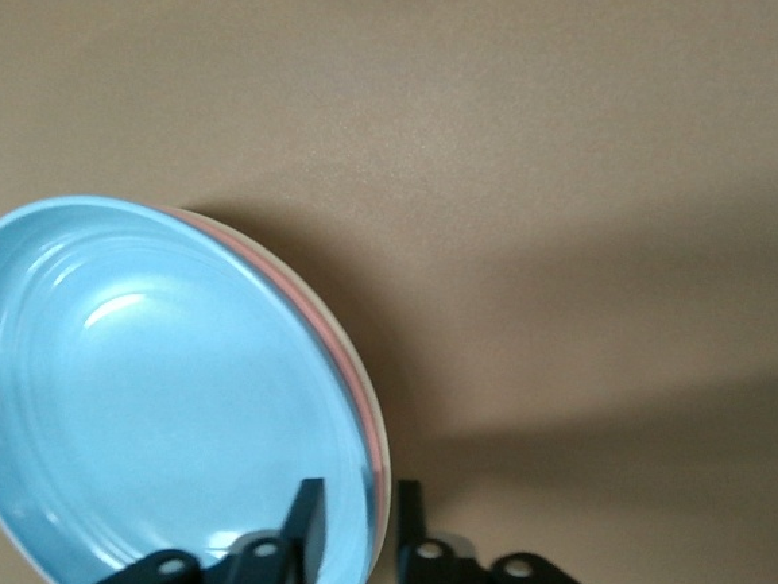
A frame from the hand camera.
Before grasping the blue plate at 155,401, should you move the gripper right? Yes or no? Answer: no
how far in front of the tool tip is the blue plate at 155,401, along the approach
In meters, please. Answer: 0.064
